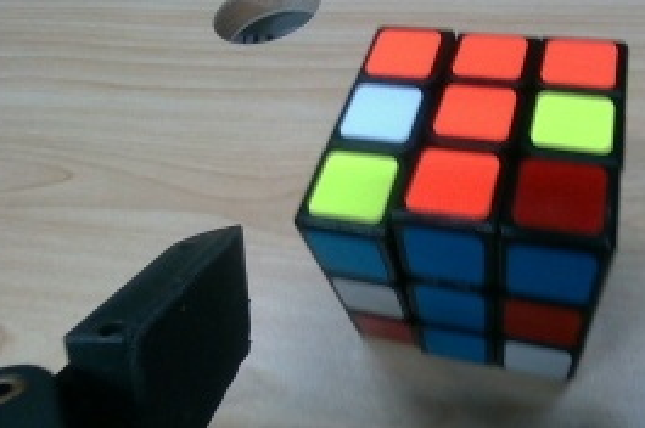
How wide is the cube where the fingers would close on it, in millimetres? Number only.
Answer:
55
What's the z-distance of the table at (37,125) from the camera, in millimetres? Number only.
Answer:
216
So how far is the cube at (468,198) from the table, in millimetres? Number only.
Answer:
208
